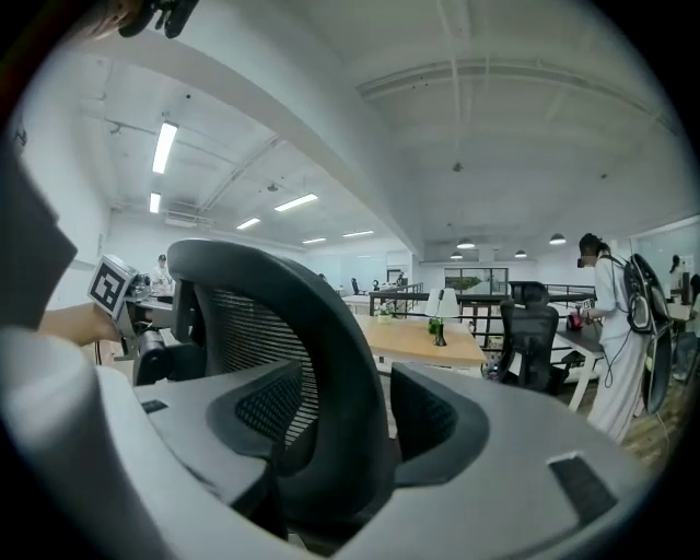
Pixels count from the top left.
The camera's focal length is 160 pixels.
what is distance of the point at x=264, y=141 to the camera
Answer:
Around 1.93 m
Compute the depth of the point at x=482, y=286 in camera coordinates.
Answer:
Around 5.10 m
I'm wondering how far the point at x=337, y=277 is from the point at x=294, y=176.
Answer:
Around 3.78 m
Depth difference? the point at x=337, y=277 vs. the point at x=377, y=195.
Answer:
Around 4.27 m
